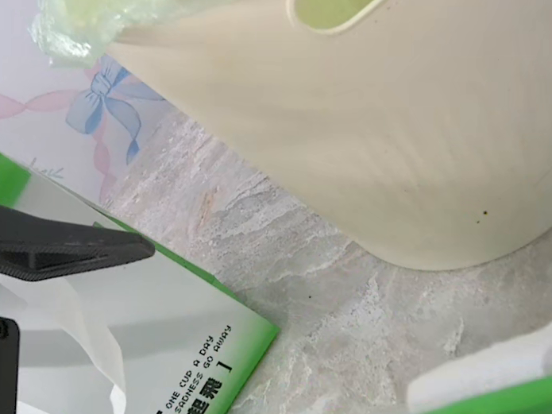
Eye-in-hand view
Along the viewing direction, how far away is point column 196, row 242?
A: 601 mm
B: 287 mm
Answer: A
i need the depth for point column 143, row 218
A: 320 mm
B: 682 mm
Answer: B
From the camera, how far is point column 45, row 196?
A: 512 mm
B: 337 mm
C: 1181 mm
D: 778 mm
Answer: B
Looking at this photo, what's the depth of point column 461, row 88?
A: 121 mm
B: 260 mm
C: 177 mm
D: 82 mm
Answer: B
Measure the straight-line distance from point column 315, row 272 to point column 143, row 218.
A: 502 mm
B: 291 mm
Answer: B
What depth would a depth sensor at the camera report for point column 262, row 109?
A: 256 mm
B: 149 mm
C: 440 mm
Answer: A
